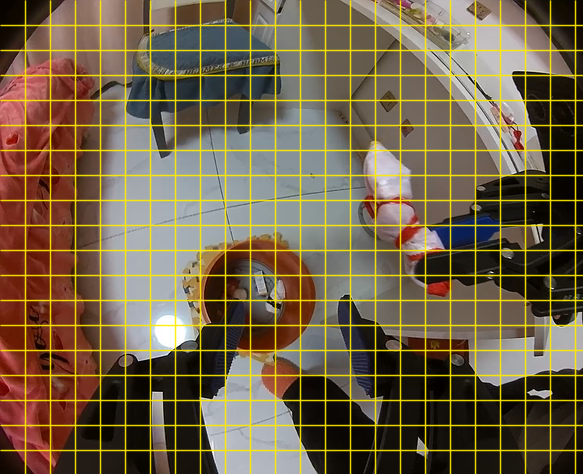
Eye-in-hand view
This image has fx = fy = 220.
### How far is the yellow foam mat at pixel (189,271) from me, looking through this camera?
26.4 inches.

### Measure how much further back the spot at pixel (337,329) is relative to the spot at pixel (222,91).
9.0 inches.

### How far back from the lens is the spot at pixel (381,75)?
30.2 inches.

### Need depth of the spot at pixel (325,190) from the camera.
36.3 inches.

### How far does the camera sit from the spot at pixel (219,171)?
31.5 inches.

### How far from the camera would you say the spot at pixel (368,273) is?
34.9 inches.

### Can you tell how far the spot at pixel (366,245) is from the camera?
36.1 inches.

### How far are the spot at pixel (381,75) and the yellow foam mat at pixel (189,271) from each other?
47.2 inches.

